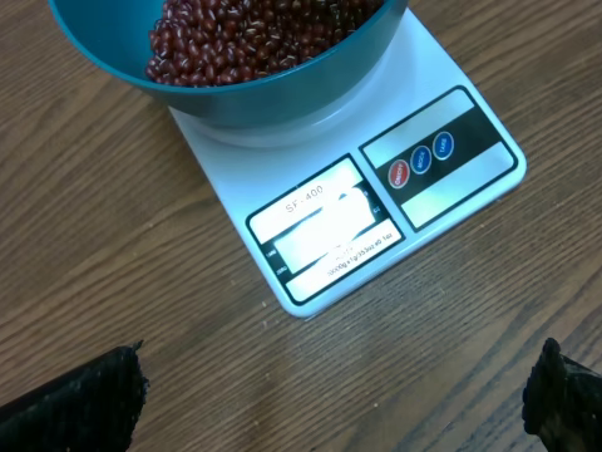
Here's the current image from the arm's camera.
How far forward, along the gripper's axis, is the scale at pixel (354, 215) from the tips of the jaws, in centimeters? No need to be exact. Just the number. 13
